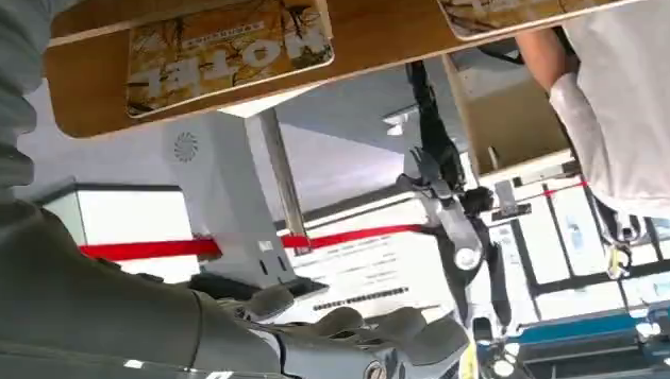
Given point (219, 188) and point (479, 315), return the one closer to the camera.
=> Point (219, 188)
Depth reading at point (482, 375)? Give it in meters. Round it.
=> 1.9 m
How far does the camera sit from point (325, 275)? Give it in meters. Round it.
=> 8.7 m
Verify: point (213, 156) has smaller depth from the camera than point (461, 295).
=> Yes
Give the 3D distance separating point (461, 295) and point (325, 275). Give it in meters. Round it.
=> 7.1 m
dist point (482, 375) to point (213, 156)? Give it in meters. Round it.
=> 1.4 m
